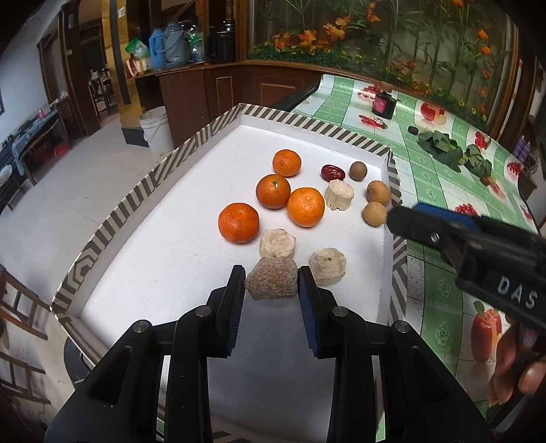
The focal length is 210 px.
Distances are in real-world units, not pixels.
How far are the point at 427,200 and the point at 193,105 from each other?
1481 millimetres

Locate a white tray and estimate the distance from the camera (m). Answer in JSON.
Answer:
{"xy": [191, 239], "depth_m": 0.169}

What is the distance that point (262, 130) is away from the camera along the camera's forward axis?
287mm

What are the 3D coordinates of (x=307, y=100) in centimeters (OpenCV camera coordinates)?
(9.0, -29.5, 43.6)

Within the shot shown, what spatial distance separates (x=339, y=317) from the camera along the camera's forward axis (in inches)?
2.89

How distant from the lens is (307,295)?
0.298 ft

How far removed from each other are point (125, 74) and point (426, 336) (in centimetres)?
216.7

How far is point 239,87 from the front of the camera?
1201 mm

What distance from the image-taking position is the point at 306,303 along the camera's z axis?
9.1 cm

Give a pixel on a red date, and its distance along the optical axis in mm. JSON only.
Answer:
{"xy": [332, 172], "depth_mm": 219}

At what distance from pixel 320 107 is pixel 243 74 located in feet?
3.44

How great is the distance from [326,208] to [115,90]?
2.30m

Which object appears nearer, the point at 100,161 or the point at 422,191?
the point at 422,191

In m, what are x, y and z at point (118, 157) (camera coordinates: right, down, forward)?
(-1.520, -0.659, 1.631)

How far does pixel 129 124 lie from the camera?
5.231 ft

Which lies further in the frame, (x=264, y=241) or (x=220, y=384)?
(x=264, y=241)

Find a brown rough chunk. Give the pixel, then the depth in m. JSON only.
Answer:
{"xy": [271, 283], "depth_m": 0.108}

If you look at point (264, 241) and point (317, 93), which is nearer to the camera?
point (264, 241)

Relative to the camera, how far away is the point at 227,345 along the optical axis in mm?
67

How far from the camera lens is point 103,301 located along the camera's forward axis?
123 mm
